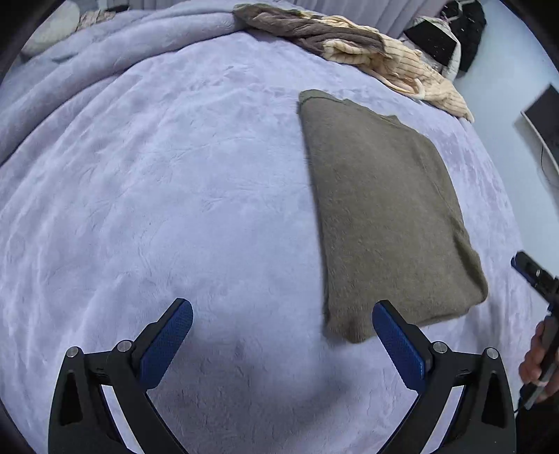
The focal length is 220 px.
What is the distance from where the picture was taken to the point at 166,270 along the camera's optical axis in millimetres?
144

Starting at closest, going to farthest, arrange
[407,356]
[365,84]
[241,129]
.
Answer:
[407,356]
[241,129]
[365,84]

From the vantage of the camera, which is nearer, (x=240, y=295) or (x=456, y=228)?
(x=240, y=295)

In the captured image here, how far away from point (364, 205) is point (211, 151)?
156mm

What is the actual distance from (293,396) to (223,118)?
10.80 inches

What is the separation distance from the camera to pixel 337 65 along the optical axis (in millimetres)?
334

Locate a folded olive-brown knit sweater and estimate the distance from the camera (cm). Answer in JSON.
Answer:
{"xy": [384, 217], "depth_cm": 18.9}

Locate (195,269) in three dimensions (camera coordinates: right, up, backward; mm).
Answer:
(-64, -23, -151)

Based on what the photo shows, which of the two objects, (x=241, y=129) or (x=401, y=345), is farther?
(x=241, y=129)

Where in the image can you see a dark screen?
(545, 115)

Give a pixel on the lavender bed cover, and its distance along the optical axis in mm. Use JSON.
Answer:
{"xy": [175, 210], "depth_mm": 165}

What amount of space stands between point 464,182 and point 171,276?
487 mm

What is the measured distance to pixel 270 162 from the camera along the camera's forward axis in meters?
0.204

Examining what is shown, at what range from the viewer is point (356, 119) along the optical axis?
0.764ft

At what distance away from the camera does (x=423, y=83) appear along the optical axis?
37.8 centimetres

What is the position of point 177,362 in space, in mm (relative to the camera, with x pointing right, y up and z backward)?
(-72, -86, -120)

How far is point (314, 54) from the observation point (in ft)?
1.128

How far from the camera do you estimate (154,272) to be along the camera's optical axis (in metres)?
0.141

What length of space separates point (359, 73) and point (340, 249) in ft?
1.342

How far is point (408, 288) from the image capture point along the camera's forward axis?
0.546ft
